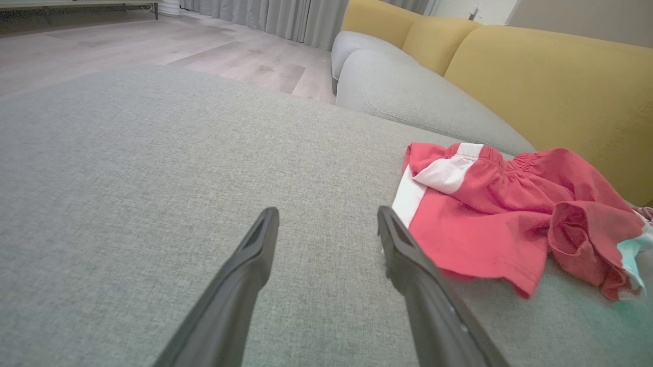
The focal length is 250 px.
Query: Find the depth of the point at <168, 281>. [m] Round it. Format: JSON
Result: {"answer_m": 0.13}
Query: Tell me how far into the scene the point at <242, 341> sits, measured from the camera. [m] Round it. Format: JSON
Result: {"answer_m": 0.07}
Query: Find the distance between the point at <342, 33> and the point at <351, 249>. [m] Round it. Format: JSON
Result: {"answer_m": 2.55}
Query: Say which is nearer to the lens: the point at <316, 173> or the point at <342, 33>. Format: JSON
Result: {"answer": "point at <316, 173>"}
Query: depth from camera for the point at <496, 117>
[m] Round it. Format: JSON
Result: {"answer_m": 0.83}
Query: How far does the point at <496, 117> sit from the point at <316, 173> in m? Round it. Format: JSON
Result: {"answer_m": 0.88}
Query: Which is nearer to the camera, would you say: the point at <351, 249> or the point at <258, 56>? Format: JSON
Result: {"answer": "point at <351, 249>"}
